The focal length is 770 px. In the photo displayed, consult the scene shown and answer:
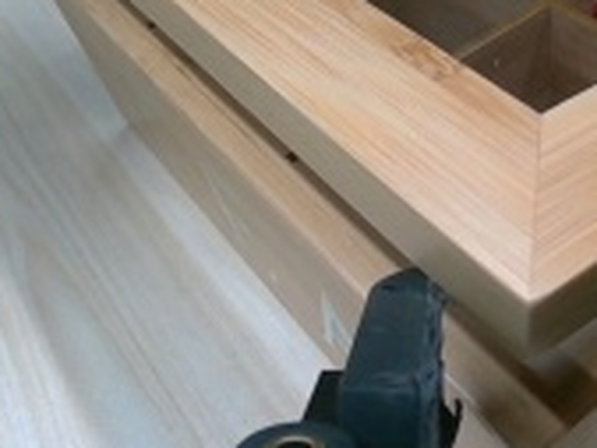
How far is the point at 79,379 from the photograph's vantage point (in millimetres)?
234

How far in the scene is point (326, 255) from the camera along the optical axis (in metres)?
0.13

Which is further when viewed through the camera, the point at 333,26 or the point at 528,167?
the point at 333,26

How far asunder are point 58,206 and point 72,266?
32 mm

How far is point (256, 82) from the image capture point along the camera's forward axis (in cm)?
12.8

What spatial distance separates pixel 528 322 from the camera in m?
0.08

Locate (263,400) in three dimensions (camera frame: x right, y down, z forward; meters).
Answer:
(-0.009, 0.048, 0.210)

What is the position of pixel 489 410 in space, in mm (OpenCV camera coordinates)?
(24, 24, 94)

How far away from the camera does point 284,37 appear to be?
132 millimetres

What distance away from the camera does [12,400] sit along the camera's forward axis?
9.29 inches

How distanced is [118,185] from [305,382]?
0.379ft

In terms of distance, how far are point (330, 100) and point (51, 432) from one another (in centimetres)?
15.2

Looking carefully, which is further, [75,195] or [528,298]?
[75,195]

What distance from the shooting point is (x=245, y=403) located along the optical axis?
211 millimetres

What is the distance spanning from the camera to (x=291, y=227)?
14.4 cm

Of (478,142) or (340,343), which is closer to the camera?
(478,142)

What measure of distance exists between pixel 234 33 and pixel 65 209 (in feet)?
0.55

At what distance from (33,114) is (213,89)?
17.4 centimetres

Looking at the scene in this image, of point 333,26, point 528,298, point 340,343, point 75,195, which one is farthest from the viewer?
point 75,195

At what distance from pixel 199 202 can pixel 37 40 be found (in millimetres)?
153

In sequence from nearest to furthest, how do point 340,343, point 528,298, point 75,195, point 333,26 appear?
point 528,298 < point 333,26 < point 340,343 < point 75,195

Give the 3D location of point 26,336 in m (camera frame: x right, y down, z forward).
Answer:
(-0.079, 0.035, 0.252)

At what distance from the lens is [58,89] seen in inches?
13.42
